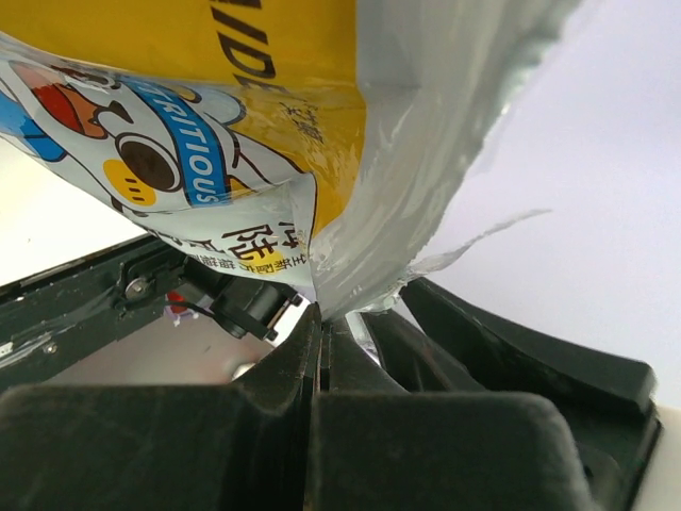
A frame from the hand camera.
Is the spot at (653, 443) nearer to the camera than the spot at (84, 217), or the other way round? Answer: The spot at (653, 443).
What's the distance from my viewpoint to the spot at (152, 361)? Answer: Approx. 588 mm.
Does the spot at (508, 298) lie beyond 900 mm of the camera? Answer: No.
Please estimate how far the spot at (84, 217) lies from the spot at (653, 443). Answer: Approx. 420 mm.
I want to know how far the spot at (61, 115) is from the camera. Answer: Approx. 167 mm.
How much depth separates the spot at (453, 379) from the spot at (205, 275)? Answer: Approx. 306 mm.
